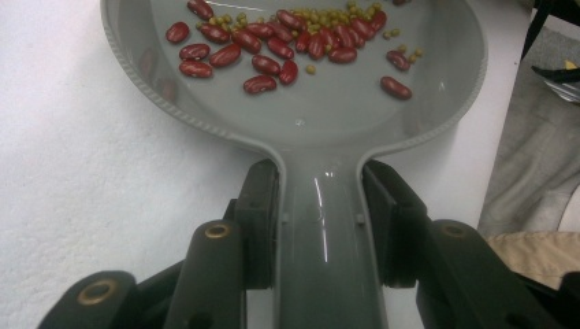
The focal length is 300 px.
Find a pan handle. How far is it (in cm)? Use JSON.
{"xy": [327, 284], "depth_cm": 7.2}
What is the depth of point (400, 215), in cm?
7.2
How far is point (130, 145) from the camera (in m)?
0.130
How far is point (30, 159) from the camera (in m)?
0.121
